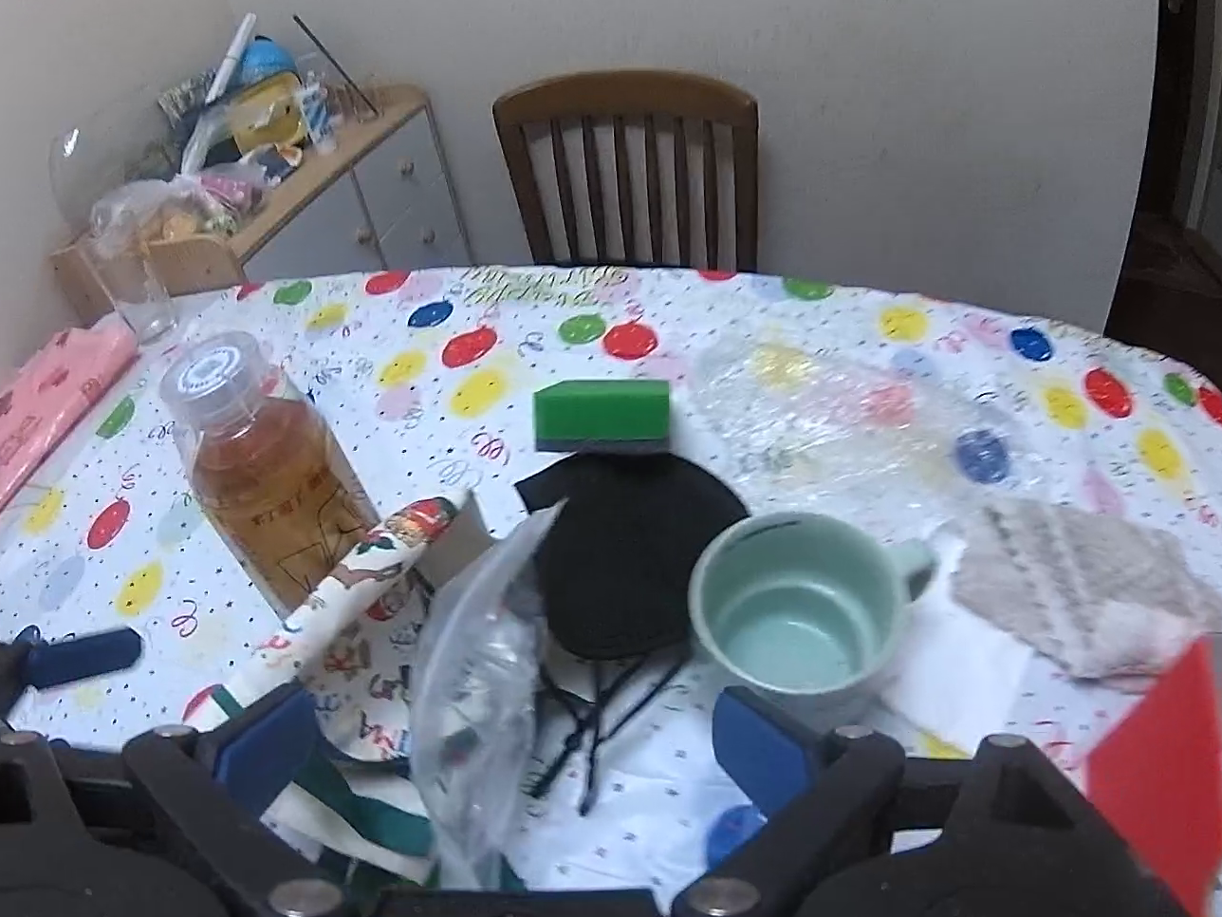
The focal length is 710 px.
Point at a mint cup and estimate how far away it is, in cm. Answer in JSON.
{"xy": [799, 612], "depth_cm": 30.8}
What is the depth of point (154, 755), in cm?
8.5
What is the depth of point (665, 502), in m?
0.341
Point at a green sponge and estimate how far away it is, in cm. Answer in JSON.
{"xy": [602, 413], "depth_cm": 34.1}
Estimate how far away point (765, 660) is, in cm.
30.7
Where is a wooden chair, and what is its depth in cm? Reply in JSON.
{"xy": [626, 158], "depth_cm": 104.8}
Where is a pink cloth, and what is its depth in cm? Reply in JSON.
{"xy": [9, 442], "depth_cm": 61.2}
